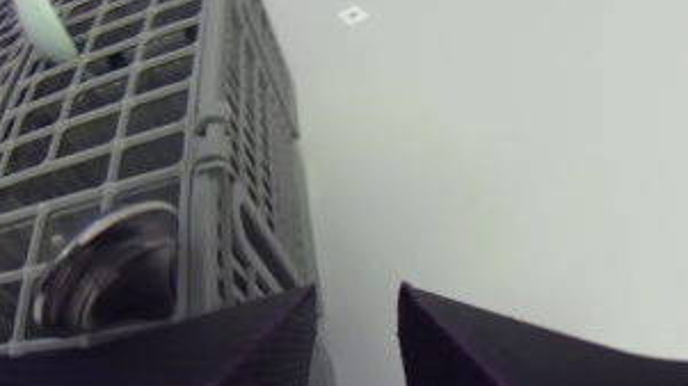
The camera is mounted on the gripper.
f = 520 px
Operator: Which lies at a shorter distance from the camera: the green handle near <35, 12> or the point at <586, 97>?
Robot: the green handle near <35, 12>
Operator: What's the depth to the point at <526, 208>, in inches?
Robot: 8.4in
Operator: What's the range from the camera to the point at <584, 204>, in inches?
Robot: 8.2in
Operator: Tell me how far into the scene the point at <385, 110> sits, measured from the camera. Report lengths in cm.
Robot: 26.5cm
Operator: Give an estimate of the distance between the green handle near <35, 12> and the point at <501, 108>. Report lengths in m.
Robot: 0.210m
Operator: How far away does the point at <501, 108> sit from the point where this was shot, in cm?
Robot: 24.9cm
